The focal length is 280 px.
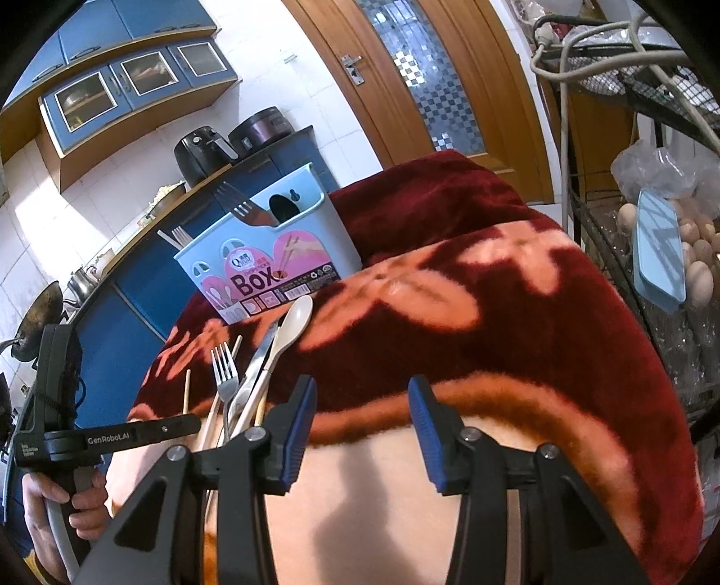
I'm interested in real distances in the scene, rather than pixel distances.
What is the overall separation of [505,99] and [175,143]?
5.547ft

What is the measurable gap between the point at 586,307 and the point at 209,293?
352 mm

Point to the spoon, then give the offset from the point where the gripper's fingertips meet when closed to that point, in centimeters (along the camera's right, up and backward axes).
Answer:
(299, 315), offset (-5.3, 3.4, -10.1)

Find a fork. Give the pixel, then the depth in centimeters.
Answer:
(243, 207), 20.5 centimeters

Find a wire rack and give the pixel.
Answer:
(626,279)

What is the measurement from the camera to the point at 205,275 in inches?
10.82

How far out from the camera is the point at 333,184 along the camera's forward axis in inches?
56.97

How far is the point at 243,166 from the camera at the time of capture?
2.995 ft

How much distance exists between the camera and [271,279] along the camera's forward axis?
26.6 centimetres

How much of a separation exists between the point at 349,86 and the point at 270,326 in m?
1.363

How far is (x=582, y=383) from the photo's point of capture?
0.309 feet

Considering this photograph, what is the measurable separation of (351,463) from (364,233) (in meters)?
0.255

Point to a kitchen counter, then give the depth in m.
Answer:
[135,239], 0.558 m

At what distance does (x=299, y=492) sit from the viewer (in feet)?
0.401

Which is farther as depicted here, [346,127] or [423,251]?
[346,127]

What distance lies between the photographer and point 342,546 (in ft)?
0.303

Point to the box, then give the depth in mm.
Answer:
(270, 266), 257 mm

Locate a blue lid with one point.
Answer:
(659,252)

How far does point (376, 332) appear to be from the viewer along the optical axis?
0.184m

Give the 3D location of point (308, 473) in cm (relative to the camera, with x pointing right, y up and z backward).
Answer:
(-2.8, -8.7, -12.9)

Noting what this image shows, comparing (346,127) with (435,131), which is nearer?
(435,131)

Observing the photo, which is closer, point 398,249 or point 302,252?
point 302,252

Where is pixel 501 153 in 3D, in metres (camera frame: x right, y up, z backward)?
(0.685, 0.774, -1.051)
